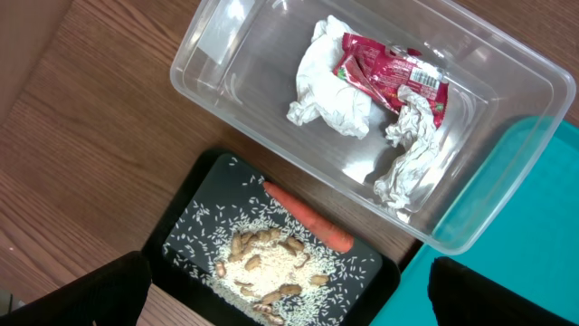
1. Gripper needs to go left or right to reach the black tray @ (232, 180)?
left
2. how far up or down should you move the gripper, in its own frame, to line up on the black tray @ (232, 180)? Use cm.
down: 11.0
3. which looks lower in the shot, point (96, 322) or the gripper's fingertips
point (96, 322)
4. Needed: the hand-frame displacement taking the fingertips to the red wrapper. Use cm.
right: 9.1, up: 2.7, forward: 25.1
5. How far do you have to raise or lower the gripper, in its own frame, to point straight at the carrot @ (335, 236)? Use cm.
down: 15.5
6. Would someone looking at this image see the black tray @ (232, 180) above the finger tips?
yes
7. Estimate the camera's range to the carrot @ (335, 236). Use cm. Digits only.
34.4
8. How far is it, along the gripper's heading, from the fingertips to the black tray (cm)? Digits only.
25.4
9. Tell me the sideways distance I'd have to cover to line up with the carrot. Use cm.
right: 5.3
